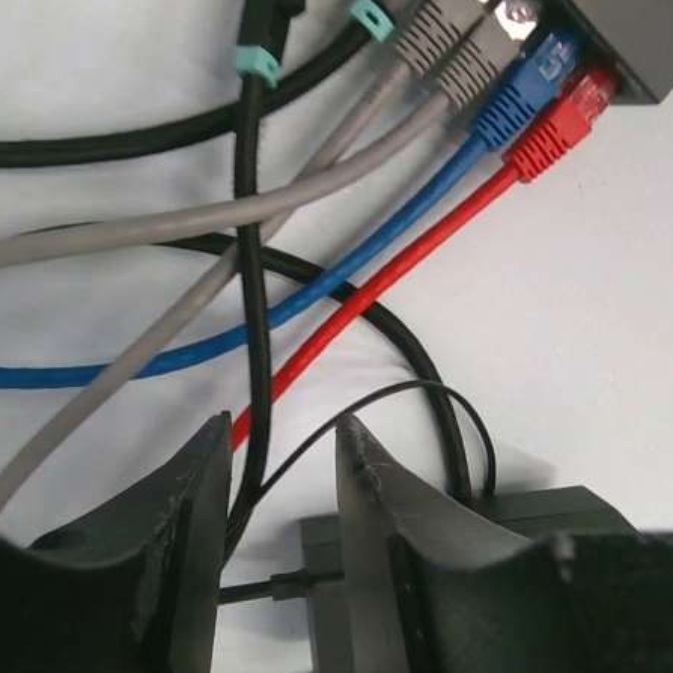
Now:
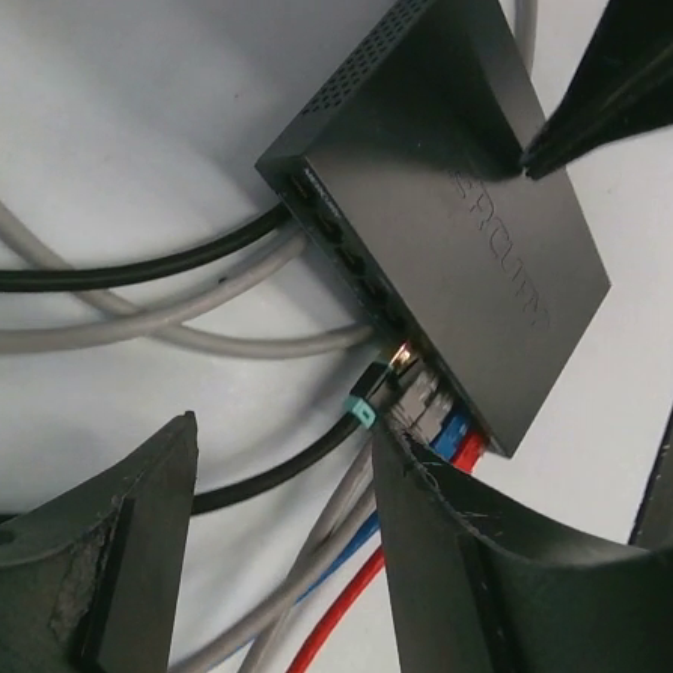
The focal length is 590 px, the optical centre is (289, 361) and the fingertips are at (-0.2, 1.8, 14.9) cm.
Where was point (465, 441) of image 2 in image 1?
[576, 80]
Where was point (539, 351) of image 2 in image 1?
out of view
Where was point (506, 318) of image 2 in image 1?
out of view
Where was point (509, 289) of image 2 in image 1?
out of view
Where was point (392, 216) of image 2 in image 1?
out of view
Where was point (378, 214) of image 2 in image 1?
out of view
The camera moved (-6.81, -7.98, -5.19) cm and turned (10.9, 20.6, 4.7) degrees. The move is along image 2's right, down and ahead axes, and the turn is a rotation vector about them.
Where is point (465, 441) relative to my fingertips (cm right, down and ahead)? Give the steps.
In image 1: (576, 80)
Lens distortion: small
Corrected for the turn = (576, 80) rotated by (-10.9, -20.6, -4.7) degrees = (318, 216)
Parallax in y = 216 - 441 = -225 px
Pixels from centre = 216 - 361 = -145 px
Depth = (focal length * move down - pixels from centre * move ahead) / parallax = (590 * (-7.98) - (-145) * (-5.19)) / (-225) = (-4708.2 - 752.55) / (-225) = -5460.75 / (-225) = 24.3 cm
Right of the camera = (x - centre x) * depth / focal length = (465 - 289) * 24.3 / 590 = 7.2 cm
Down from the camera = (y - centre y) * depth / focal length = (441 - 361) * 24.3 / 590 = 3.3 cm
Offset = (right, down, depth) - fingertips = (7.2, 3.3, 24.3) - (-0.2, 1.8, 14.9) = (7.4, 1.5, 9.4) cm
Is that point where the fingertips would close? no
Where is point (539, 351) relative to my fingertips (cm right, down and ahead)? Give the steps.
In image 1: out of view, so can't triangulate
Depth ≈ 24.4 cm
Right of the camera = (x - centre x) * depth / focal length = (539 - 289) * 24.4 / 590 = 10.3 cm
Down from the camera = (y - centre y) * depth / focal length = (351 - 361) * 24.4 / 590 = -0.4 cm
Offset = (right, down, depth) - fingertips = (10.3, -0.4, 24.4) - (-0.2, 1.8, 14.9) = (10.5, -2.2, 9.5) cm
Is that point where the fingertips would close? no
